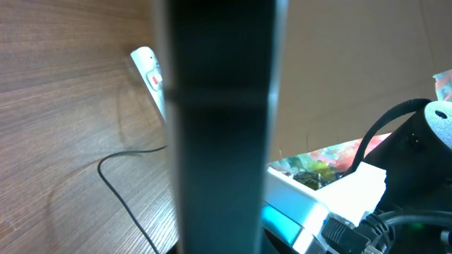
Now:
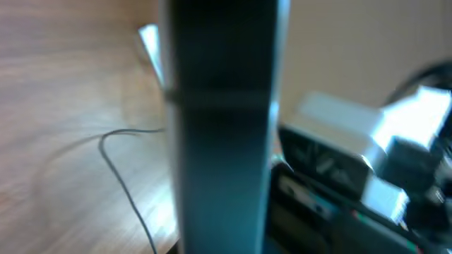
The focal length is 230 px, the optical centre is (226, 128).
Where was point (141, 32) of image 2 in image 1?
[133, 55]
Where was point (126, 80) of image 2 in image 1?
[120, 103]
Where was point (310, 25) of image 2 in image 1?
[297, 33]
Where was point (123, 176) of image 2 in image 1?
[124, 196]
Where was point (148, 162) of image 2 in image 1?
[147, 181]
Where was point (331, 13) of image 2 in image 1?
[316, 20]
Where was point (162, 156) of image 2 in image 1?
[161, 174]
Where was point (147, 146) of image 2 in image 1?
[146, 165]
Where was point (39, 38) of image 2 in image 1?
[33, 72]
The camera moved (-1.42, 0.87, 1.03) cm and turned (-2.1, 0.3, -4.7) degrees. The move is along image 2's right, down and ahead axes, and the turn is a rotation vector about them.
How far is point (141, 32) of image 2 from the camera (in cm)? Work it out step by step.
Same point in image 1: (133, 55)
Lens distortion: small
Corrected for the turn = (133, 55) rotated by (2.1, -0.3, 4.7) degrees = (137, 38)
Shift in y = 38 - 32 = 6 px, too small to triangulate
Depth ≈ 50.8 cm
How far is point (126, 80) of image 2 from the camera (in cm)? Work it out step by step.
Same point in image 1: (120, 103)
Lens distortion: small
Corrected for the turn = (120, 103) rotated by (2.1, -0.3, 4.7) degrees = (121, 86)
Shift in y = 86 - 80 = 6 px, too small to triangulate
Depth ≈ 44.5 cm
